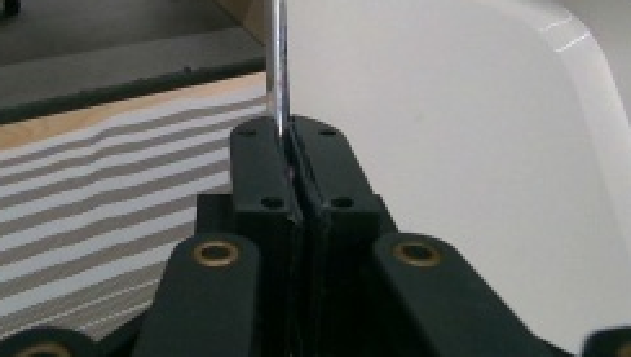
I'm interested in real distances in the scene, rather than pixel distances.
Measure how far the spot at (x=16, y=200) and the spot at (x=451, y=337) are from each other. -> About 355 millimeters.
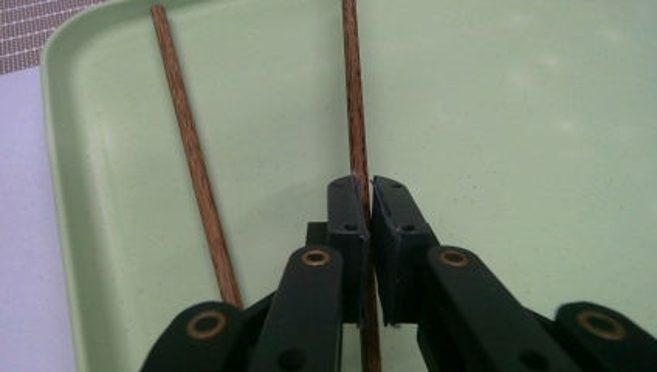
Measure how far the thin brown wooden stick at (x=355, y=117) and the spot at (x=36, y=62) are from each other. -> About 164 millimeters.
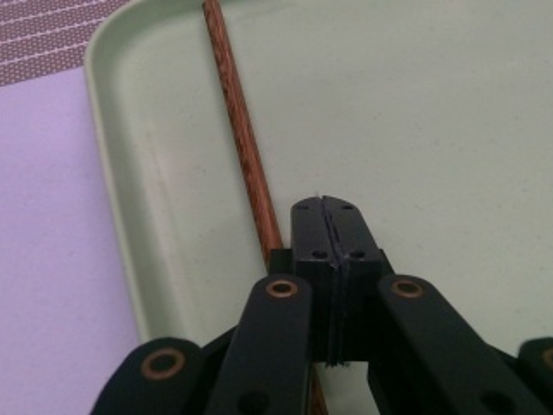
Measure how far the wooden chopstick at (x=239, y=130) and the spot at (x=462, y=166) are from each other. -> About 79 millimeters.
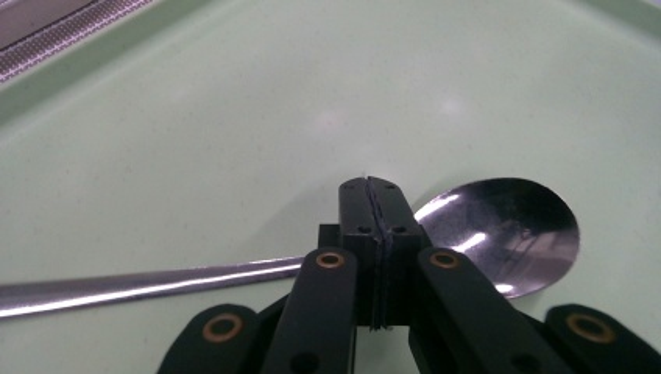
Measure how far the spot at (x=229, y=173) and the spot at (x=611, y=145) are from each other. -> About 150 millimeters.
